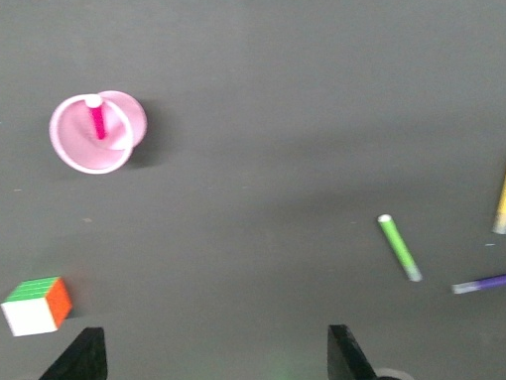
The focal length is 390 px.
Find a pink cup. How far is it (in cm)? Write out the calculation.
Position in the image: (76, 144)
Edge pixels: (50, 131), (145, 131)
Apparent span = 145 - 50 = 95 px
True span ≈ 11.9 cm
Depth = focal length * true span / apparent span = 390 * 11.9 / 95 = 48.9 cm
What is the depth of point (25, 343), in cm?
65.1
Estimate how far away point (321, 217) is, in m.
0.583
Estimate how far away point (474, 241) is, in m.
0.605
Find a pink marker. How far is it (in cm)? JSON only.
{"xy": [94, 101], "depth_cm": 40.5}
